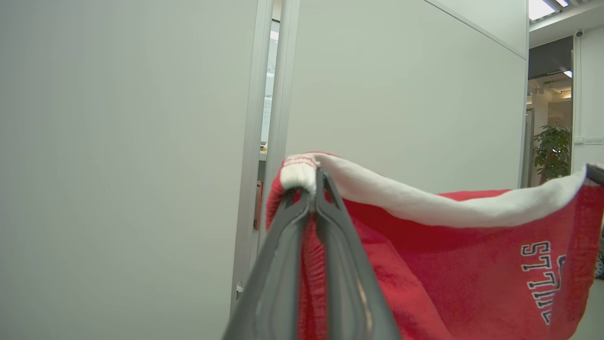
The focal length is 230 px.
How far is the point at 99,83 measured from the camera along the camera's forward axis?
1.198 ft

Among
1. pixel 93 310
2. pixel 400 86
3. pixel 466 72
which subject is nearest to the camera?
pixel 93 310

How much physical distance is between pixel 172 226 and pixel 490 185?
935 millimetres

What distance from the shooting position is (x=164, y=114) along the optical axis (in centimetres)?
40.3

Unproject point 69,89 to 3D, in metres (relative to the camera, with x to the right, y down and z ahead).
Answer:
(-0.372, -0.116, 0.349)

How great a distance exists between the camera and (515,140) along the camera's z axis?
0.804 metres

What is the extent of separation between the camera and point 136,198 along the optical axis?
387mm

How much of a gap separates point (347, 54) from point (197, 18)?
12.79 inches

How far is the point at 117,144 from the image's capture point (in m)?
0.376

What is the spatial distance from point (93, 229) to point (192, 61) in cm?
33.5

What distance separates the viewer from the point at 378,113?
577mm

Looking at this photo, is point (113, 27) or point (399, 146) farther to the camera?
point (399, 146)

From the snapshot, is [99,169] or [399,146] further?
[399,146]

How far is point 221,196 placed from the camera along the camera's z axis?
0.439 metres

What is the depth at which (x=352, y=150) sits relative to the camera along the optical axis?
0.550m

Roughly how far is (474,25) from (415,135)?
0.441 meters

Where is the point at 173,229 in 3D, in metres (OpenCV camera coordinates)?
(-0.231, 0.122, 0.410)

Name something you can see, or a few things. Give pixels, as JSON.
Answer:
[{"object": "red garment", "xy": [448, 264]}]
